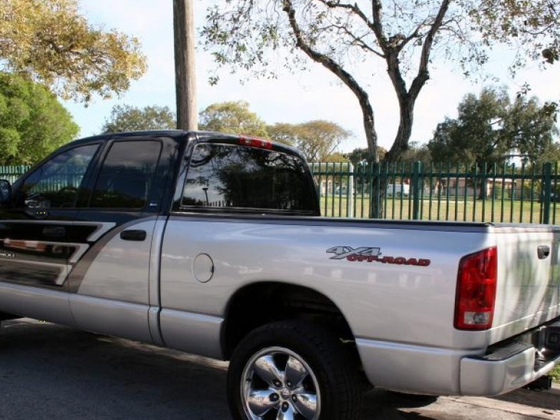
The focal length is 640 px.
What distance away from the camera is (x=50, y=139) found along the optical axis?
59.3 meters

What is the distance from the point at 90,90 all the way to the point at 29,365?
988cm

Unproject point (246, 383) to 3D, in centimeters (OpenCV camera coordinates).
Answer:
(-21, 107, 394)

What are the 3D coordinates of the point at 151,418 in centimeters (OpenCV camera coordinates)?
(-92, 149, 452)

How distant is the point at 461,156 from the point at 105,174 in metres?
49.1

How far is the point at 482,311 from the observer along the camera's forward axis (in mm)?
3277

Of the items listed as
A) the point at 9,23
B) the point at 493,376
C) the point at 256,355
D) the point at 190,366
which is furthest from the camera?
the point at 9,23

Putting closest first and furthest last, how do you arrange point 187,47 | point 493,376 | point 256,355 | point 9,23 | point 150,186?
point 493,376, point 256,355, point 150,186, point 187,47, point 9,23

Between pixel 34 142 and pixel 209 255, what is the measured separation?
59159 mm

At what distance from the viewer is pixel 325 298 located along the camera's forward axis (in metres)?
3.82

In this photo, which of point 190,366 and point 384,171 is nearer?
point 190,366

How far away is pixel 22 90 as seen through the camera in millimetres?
55159

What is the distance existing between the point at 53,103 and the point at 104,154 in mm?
58395

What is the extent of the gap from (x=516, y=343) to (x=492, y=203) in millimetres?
5186

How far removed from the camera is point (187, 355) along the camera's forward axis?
20.9 ft

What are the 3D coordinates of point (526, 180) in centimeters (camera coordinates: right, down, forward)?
(330, -39, 877)

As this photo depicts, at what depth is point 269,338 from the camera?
382cm

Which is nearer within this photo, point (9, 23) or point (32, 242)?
point (32, 242)

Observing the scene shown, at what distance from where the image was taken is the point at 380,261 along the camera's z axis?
3.45 m

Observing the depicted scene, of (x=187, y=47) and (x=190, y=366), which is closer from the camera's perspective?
(x=190, y=366)

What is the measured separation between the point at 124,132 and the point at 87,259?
3.48 ft

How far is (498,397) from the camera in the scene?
17.2 ft

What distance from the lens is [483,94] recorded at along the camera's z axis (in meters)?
50.3
